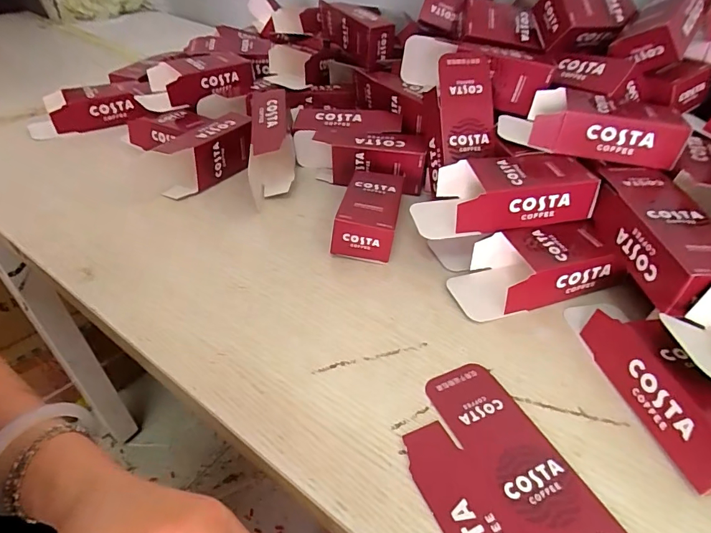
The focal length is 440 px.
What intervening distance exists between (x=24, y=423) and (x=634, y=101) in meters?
0.579

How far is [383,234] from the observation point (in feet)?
1.314

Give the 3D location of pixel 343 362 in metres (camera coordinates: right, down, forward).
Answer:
(-0.009, 0.073, 0.333)

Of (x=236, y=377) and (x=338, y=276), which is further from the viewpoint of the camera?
(x=338, y=276)

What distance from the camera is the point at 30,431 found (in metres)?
0.265

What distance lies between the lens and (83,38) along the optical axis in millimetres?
1028

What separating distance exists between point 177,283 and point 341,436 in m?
0.208

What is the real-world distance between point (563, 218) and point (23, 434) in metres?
0.441

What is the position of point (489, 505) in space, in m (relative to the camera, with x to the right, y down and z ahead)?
(0.078, 0.139, 0.254)

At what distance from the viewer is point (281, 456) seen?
10.81 inches

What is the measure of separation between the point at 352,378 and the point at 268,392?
0.200 ft

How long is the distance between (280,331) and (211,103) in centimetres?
40.0

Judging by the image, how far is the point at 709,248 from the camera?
0.319 meters

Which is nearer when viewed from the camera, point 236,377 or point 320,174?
point 236,377

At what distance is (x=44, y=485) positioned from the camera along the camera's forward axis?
0.241 metres

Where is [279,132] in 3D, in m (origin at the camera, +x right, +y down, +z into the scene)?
(-0.085, -0.151, 0.493)

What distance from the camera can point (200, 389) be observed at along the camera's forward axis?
1.016 feet

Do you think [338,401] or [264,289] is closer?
[338,401]

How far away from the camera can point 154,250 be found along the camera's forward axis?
0.428 metres

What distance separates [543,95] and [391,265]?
0.240 metres

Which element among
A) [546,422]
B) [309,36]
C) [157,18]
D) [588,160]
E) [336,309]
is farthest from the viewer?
[157,18]

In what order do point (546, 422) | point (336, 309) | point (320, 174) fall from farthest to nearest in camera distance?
1. point (320, 174)
2. point (336, 309)
3. point (546, 422)

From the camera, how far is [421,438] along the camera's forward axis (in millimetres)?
285
